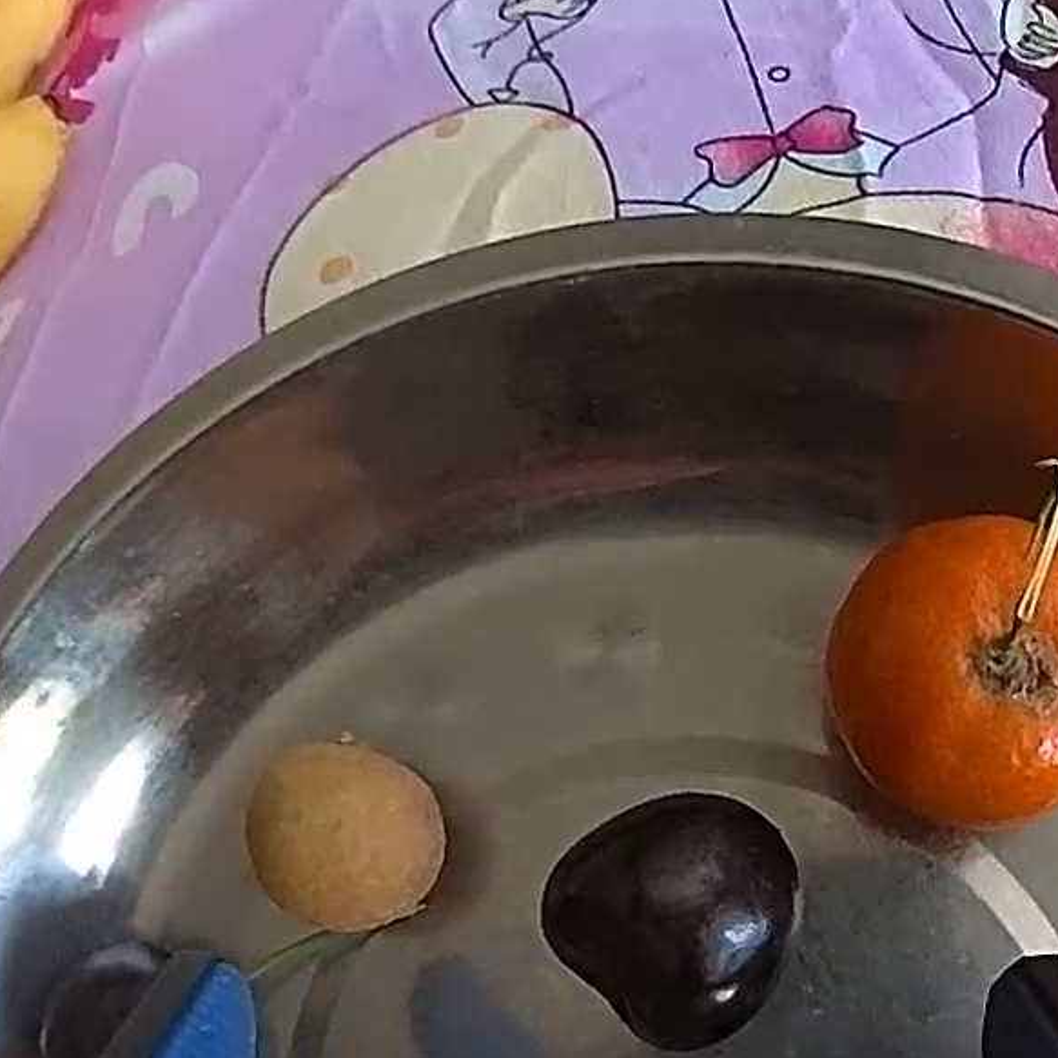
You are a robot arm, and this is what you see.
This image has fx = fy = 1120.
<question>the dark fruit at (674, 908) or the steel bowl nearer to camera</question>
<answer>dark fruit</answer>
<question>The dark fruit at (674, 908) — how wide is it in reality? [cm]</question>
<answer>2.8</answer>
